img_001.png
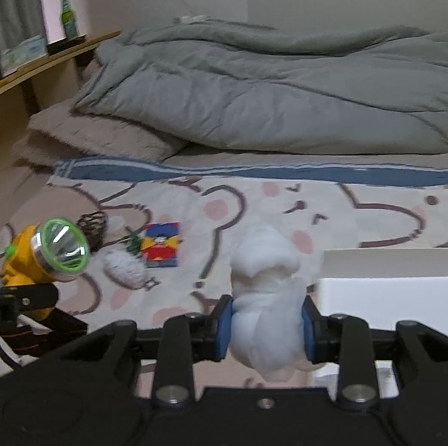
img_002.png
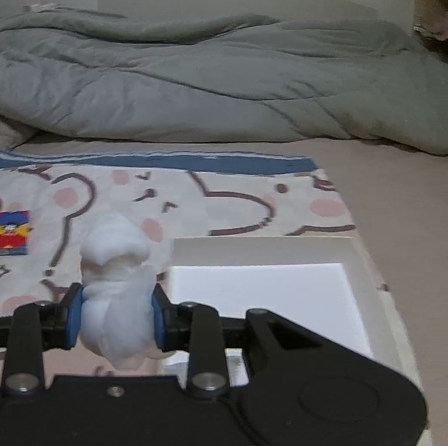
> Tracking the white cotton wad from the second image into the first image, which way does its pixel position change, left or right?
Right
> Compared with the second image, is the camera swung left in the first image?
Yes
